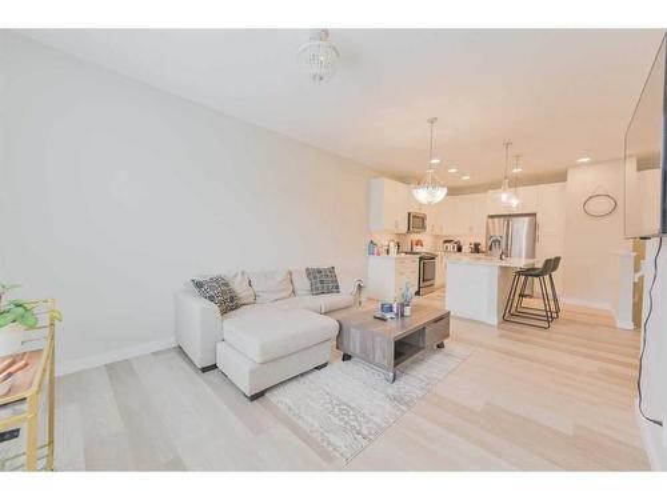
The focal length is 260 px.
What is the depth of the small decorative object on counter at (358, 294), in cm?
361.5
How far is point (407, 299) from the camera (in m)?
2.568
